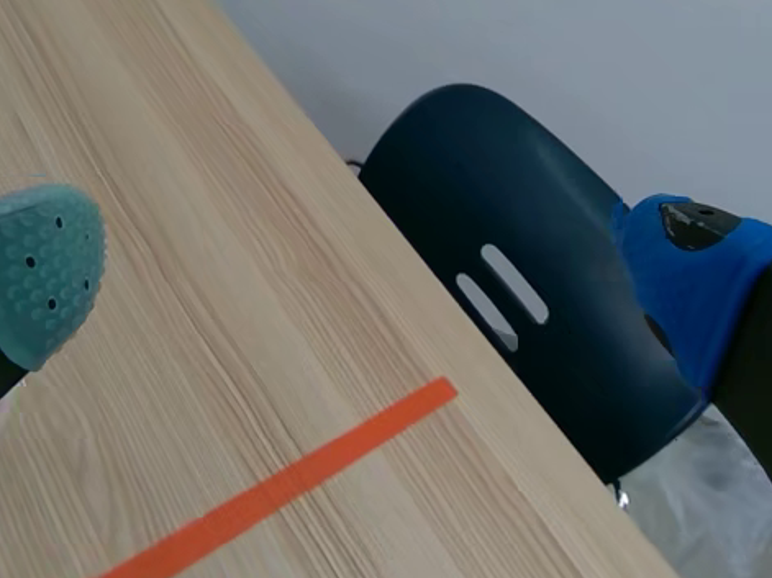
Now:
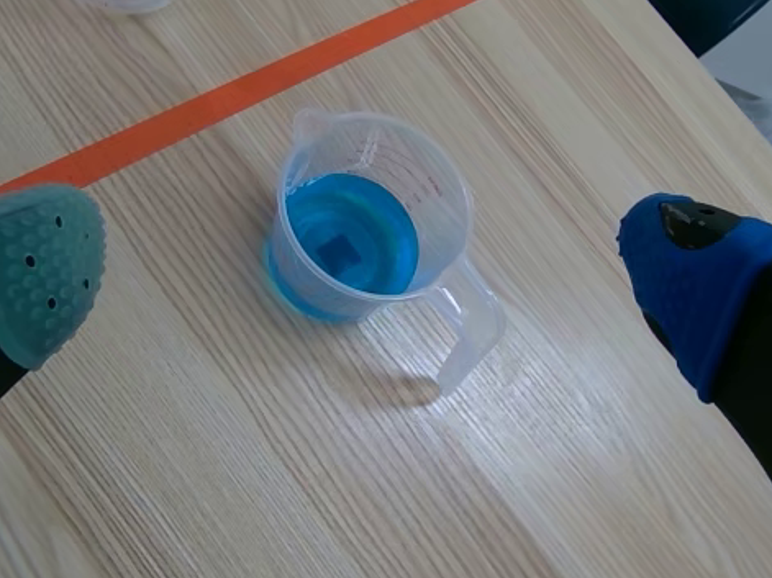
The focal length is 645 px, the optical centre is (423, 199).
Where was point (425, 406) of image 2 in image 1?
out of view
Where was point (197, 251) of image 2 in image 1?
out of view
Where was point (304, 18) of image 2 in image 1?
[130, 517]
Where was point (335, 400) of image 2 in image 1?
out of view
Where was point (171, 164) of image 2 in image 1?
out of view
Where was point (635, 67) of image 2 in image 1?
[546, 529]
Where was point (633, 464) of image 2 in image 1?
out of view
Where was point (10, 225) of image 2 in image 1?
on the gripper
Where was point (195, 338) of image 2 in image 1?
out of view
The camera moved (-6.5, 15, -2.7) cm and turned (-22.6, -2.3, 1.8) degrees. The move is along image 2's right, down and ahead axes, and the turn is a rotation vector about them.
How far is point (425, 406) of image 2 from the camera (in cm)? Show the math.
In image 1: out of view, so can't triangulate
Depth by eye ≈ 35.4 cm
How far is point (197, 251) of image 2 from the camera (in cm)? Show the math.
In image 1: out of view, so can't triangulate
Depth by eye ≈ 34.1 cm
